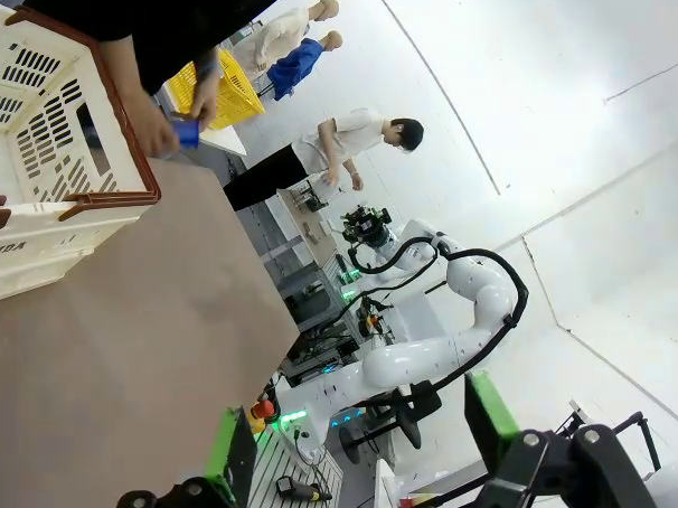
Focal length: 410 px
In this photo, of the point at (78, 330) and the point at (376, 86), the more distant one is the point at (376, 86).
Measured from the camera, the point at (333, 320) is 8.4 feet away.
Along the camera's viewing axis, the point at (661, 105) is 12.5 feet out.
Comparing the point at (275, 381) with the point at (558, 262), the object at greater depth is the point at (558, 262).
